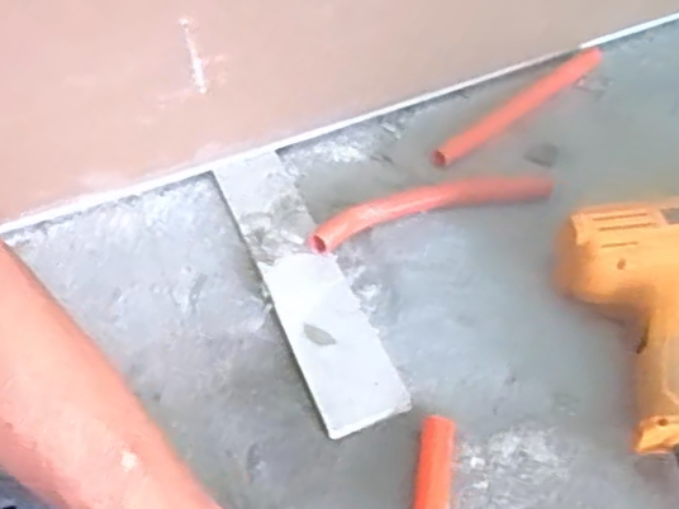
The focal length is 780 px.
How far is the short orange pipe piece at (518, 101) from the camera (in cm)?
74.8
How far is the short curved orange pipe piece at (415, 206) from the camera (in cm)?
66.3
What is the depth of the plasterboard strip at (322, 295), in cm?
62.9
